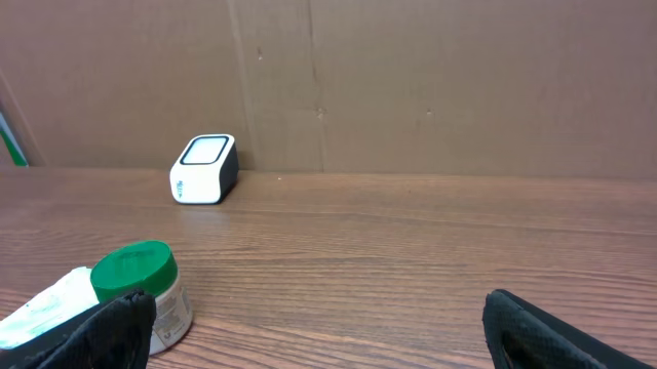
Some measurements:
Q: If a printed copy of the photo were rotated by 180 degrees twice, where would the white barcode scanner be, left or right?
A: left
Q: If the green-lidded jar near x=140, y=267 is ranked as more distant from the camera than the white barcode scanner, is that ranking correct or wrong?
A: wrong
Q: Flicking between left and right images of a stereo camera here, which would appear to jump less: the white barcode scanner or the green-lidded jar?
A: the white barcode scanner
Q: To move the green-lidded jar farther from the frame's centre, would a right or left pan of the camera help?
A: right
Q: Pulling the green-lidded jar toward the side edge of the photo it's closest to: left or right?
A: left
